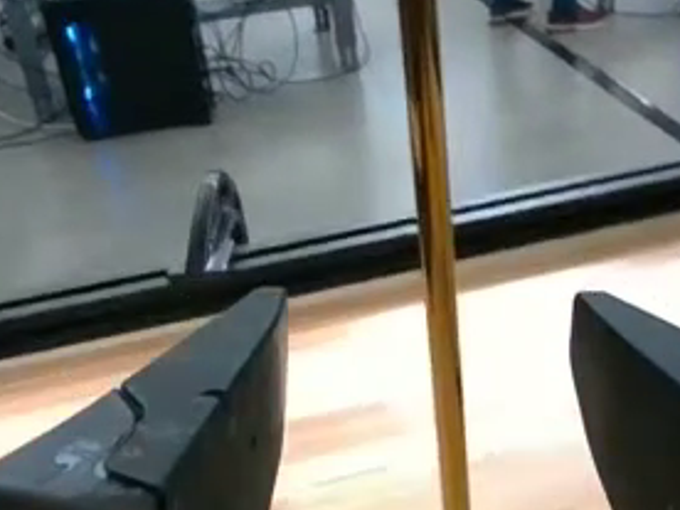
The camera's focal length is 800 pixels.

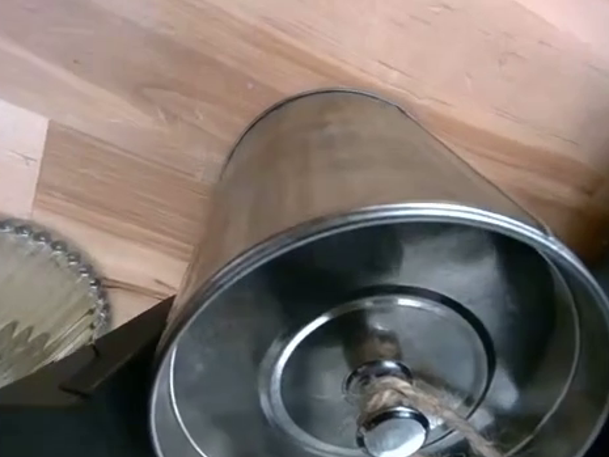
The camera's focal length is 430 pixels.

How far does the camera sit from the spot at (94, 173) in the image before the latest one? It's roughly 2.6 m from the lens.
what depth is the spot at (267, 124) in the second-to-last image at Roughly 2.8 m from the viewpoint.
